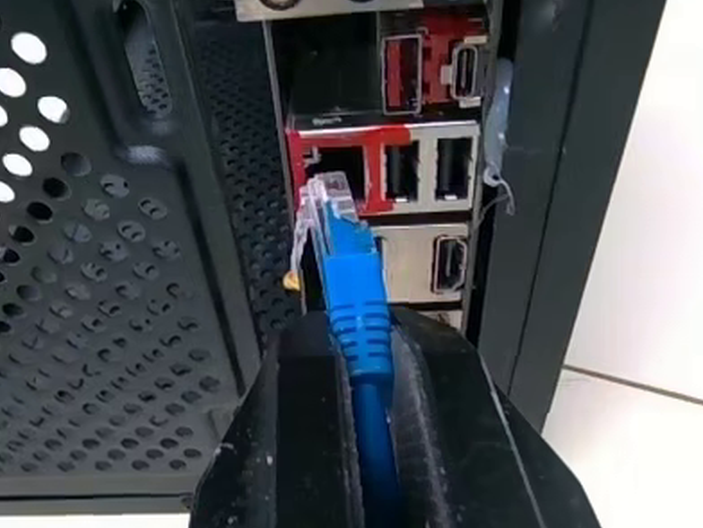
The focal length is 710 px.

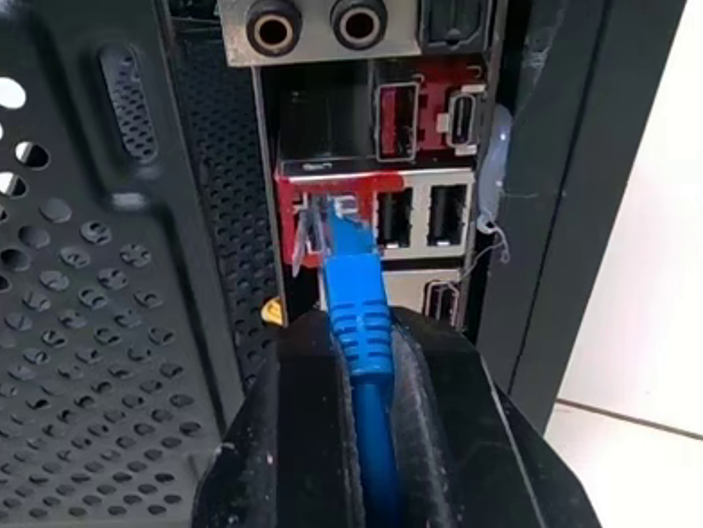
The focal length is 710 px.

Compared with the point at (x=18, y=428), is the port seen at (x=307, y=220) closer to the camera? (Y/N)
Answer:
Y
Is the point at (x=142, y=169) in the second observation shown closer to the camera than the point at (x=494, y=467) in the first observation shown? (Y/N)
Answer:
N
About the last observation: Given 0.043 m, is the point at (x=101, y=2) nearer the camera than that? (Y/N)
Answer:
N
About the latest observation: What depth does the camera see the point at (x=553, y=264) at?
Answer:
0.122 m
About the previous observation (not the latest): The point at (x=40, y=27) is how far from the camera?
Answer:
0.095 m
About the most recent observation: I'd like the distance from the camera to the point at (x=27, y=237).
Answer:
0.111 m
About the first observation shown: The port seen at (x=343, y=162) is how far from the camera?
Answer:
0.122 m
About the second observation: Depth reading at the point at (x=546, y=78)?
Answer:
0.099 m
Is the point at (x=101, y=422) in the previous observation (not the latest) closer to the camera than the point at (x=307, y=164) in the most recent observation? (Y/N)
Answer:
N
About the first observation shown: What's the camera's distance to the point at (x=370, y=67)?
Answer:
0.115 m
